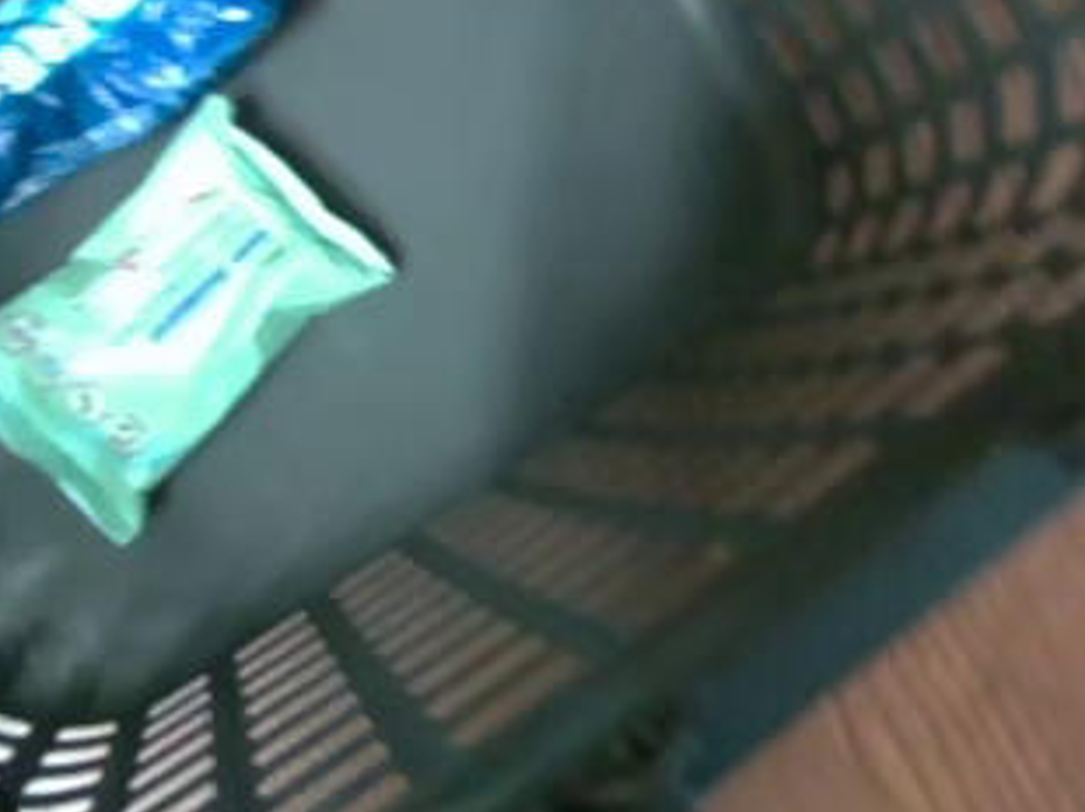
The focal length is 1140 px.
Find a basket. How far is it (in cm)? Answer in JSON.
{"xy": [876, 131], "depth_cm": 40.7}
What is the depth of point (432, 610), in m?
0.287
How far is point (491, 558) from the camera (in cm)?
30.4
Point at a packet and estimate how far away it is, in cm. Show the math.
Location: (106, 369)
Edge pixels: (16, 454), (293, 177)
Apparent size = sqrt((293 - 16)^2 + (454 - 177)^2) = 392 px
Physical size ≈ 12.4 cm
Distance from the camera = focal length * physical size / apparent size = 1140 * 12.4 / 392 = 36.1 cm
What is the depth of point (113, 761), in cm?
31.8
